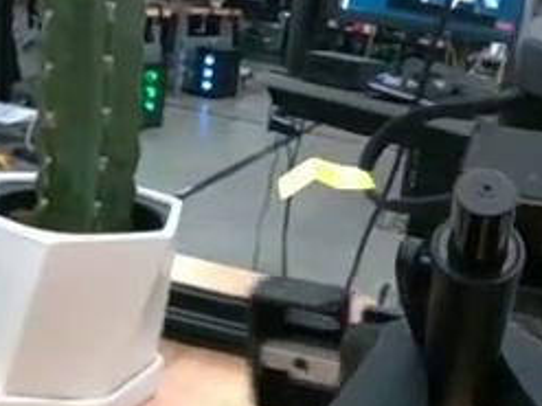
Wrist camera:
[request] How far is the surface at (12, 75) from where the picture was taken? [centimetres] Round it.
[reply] Somewhere near 463 centimetres.
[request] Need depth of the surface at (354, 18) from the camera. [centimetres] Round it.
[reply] Looks like 115 centimetres.
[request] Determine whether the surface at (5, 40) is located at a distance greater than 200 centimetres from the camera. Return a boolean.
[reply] True
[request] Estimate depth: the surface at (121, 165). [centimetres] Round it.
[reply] Its depth is about 48 centimetres.
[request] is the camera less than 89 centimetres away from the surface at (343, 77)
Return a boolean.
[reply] False
